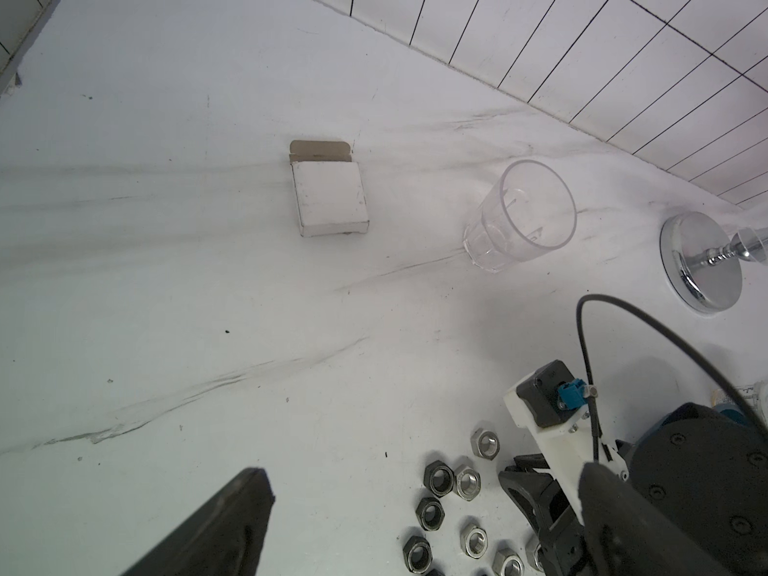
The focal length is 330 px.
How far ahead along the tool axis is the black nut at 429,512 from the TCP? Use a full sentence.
To be level with the black nut at 429,512, the gripper must still advance 110 millimetres.
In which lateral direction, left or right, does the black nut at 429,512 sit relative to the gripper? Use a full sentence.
Aligning the TCP with the black nut at 429,512 requires a shift to the right.
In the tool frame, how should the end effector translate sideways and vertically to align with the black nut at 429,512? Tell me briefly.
The gripper should go 16 millimetres right and 197 millimetres down.
